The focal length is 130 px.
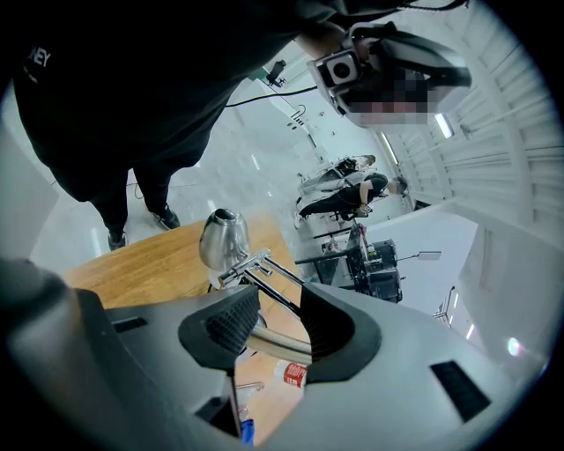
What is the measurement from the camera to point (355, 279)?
127.5cm

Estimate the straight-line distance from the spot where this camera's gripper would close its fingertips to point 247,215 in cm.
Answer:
28.0

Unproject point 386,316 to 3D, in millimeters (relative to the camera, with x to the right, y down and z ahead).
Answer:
(56, 50, 51)

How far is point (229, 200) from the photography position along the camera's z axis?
1304 mm

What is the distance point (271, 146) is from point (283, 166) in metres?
0.43

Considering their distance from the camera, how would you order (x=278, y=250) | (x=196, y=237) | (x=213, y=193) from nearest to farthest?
(x=196, y=237) → (x=278, y=250) → (x=213, y=193)

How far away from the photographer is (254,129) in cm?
191.2

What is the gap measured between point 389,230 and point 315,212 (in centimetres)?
168.3

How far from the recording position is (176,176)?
0.89 metres

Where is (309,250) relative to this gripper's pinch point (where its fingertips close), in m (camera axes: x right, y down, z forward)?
(0.488, 0.423, 2.094)

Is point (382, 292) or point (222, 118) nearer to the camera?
point (222, 118)

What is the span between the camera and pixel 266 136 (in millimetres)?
2080

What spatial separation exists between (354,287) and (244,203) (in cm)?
158.2

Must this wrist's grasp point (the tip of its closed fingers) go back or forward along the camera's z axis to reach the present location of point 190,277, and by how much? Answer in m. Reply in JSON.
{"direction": "forward", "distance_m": 0.098}

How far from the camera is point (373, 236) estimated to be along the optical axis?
96.27 inches

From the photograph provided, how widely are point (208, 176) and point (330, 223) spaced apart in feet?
9.53

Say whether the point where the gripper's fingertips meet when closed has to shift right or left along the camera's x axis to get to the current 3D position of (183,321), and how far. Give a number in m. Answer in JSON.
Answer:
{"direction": "left", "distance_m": 0.041}

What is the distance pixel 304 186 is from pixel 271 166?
881 millimetres

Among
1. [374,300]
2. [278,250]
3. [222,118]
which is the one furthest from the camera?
[222,118]

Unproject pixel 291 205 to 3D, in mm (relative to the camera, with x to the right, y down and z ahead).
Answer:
(163, -280, 2177)

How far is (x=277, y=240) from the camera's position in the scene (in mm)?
416

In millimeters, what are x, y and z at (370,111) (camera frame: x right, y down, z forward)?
(91, -113, 96)

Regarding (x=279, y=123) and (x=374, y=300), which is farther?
(x=279, y=123)

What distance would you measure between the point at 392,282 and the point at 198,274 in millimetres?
3749

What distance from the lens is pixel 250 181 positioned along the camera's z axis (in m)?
1.62

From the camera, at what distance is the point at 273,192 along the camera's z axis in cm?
192.6

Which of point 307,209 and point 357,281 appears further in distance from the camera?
point 307,209
